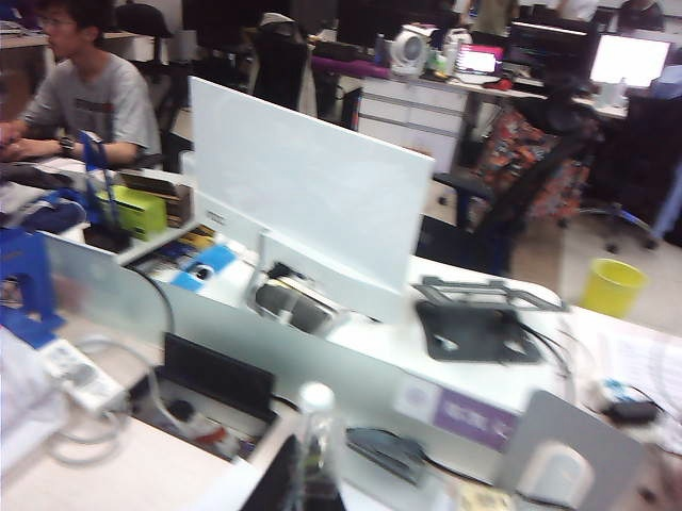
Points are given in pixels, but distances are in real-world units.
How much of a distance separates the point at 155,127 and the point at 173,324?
1.484 meters

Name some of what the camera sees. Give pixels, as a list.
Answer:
- bottle (317, 427)

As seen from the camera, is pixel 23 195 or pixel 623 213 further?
pixel 623 213

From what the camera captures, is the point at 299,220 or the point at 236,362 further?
the point at 299,220

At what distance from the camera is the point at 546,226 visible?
361.5cm

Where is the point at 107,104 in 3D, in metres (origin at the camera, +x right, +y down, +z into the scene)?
(-0.995, -0.619, 2.019)

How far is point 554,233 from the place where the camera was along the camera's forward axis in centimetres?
351.4

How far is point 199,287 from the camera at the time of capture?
1.074 meters

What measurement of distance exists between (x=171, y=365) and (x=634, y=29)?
186.92 inches

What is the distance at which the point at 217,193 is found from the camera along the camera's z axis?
1.027 m

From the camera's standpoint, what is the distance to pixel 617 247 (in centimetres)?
342.5

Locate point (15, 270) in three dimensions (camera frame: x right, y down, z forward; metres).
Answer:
(-0.603, 0.031, 0.885)

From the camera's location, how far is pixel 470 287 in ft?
3.479

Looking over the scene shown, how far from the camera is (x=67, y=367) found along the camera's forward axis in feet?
2.732

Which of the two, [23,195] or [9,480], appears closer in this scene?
[9,480]

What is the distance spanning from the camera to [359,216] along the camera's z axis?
2.691 ft

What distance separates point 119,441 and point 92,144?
26.00 inches

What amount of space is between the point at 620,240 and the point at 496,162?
4.341 feet
